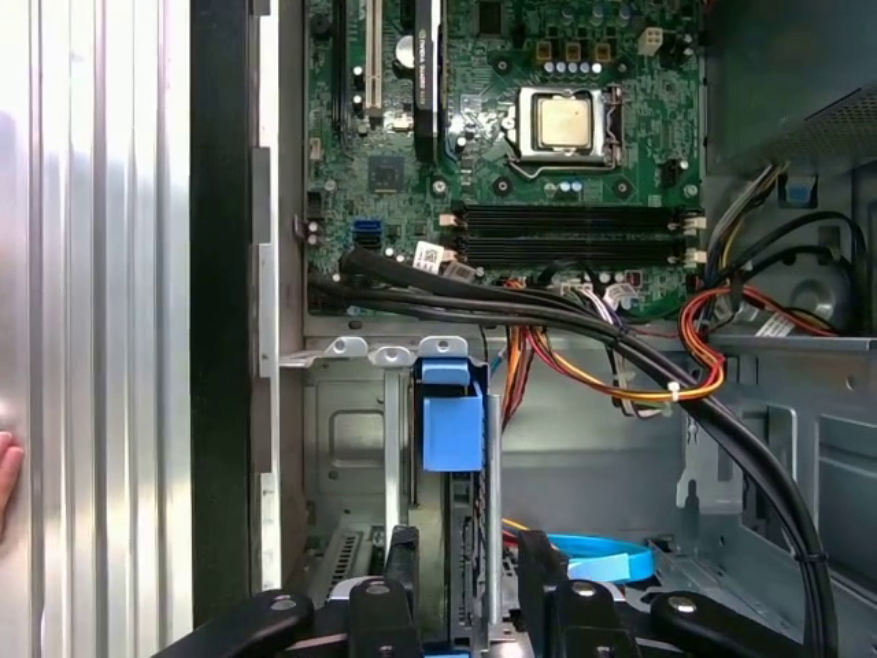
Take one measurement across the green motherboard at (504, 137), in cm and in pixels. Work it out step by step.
Actual size ≈ 24.6 cm
Edge pixels: (309, 137), (700, 137)
Size in pixels = 700 − 309 = 391 px
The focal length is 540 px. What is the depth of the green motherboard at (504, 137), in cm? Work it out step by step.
Depth = focal length × actual size / size in pixels = 540 × 24.6 / 391 = 34.0 cm
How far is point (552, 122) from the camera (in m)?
0.330
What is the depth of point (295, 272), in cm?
30.9
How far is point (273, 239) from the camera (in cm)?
18.0
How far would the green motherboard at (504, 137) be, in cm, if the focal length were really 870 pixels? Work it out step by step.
Depth = focal length × actual size / size in pixels = 870 × 24.6 / 391 = 54.7 cm
